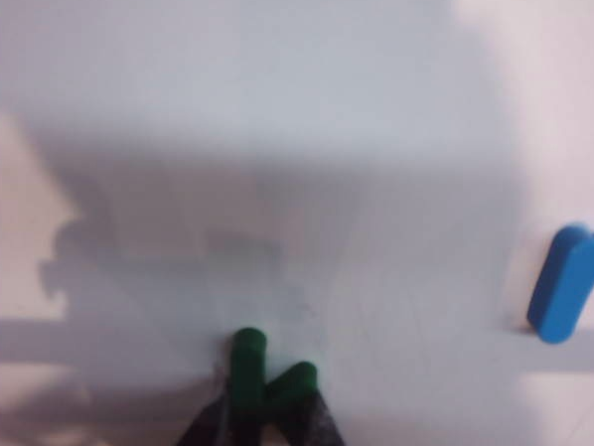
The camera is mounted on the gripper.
Between the point at 89,323 and the point at 306,191, what's the distance? (in centimetres) Tell me briefly.
About 5.3 centimeters.
What's the depth to the point at 306,191? (in centimetres) Tell me briefly.
Estimated at 7.9 centimeters.
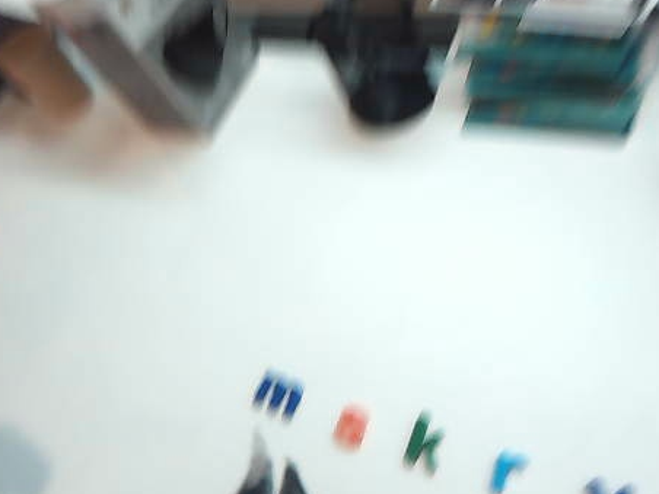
Between the point at 397,150 and the point at 455,67, what's the distance? (in centimetres) Tell me briefly.
About 10.3 centimeters.
What's the depth to the point at 529,318? (in centimetres) Tell me briefly.
Estimated at 44.1 centimeters.
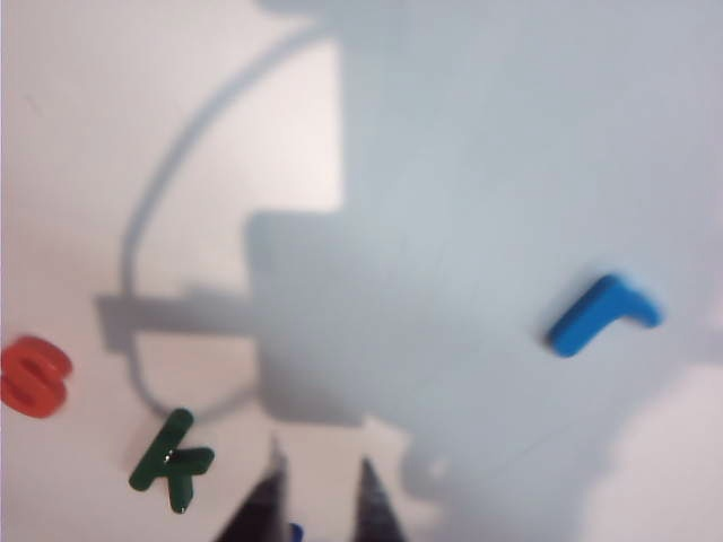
Between the point at 112,103 and the point at 426,272, what's the distance? (in centimetres) Tell me briefly.
About 8.4 centimeters.
What's the depth to the point at 280,272? (in centimetres) Tell me briefly.
Estimated at 13.4 centimeters.
